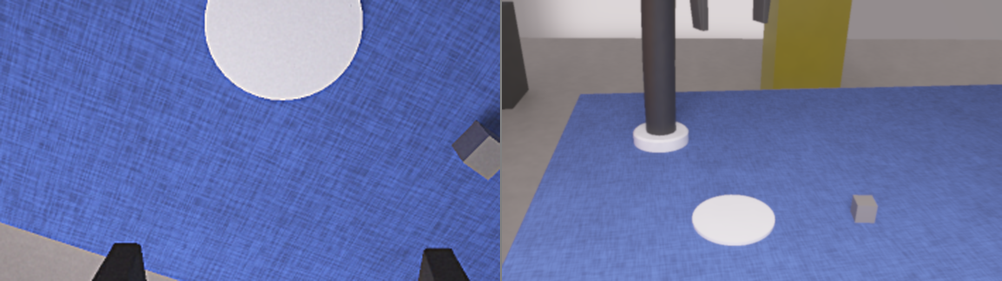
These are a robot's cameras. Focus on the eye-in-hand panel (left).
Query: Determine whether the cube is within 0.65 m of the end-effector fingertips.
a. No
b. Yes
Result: b
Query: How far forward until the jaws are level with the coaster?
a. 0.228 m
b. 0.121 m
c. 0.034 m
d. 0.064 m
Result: a
